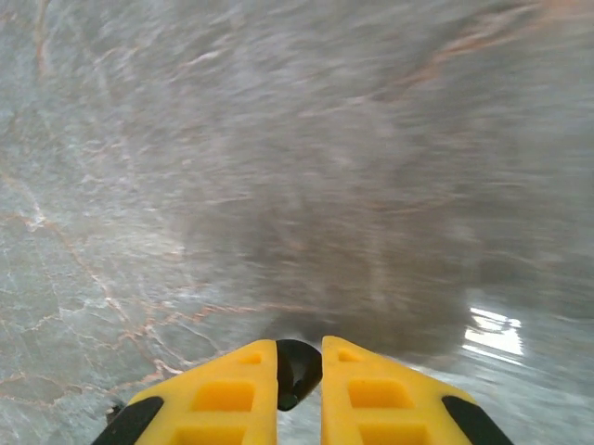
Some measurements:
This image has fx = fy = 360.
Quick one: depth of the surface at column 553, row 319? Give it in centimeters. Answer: It's about 7.8cm away.
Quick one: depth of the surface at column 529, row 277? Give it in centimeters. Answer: It's about 7.6cm away.
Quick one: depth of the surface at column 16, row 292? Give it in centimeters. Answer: It's about 14.5cm away.
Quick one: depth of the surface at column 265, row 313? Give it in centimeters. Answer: It's about 10.5cm away.
